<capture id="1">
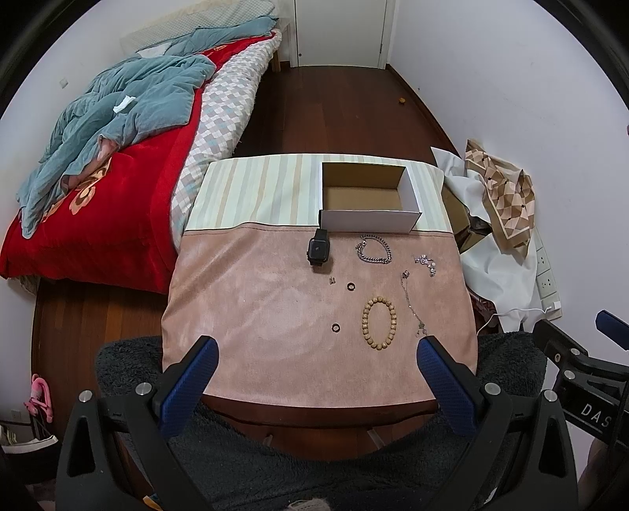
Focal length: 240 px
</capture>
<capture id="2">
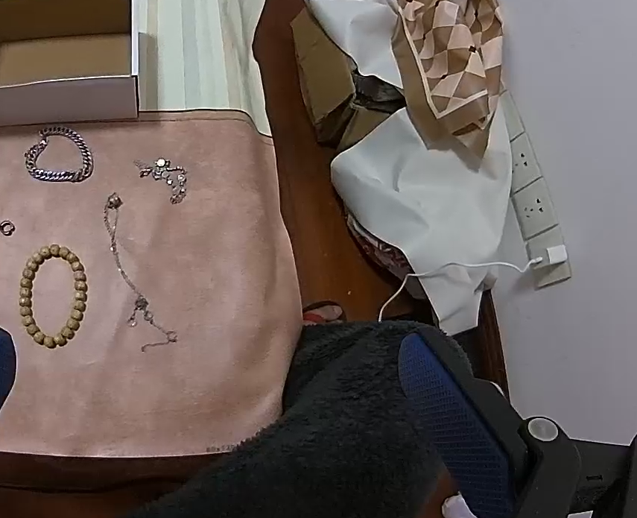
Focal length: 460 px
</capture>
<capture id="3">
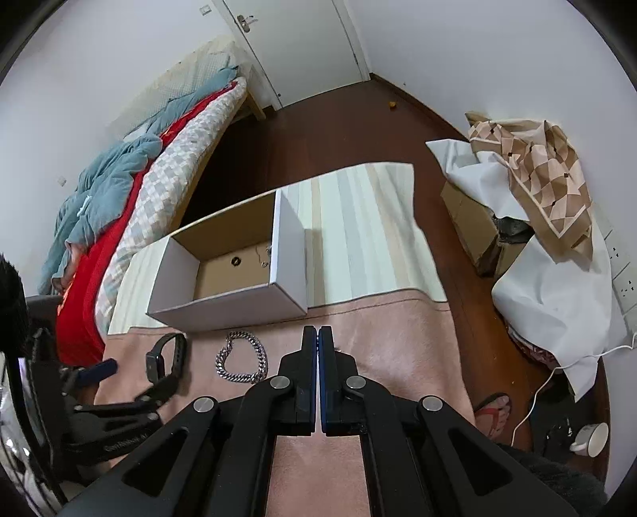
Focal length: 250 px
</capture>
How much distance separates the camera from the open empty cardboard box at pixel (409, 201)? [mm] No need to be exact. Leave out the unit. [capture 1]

439

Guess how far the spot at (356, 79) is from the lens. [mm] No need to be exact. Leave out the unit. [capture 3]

1717

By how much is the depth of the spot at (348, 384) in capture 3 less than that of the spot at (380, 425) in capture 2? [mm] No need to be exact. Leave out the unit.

237

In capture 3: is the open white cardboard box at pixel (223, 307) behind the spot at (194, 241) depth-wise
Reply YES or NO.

NO

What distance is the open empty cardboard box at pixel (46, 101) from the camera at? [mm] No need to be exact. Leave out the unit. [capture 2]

339

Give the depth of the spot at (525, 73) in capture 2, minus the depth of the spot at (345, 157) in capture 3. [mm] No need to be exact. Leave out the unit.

-399

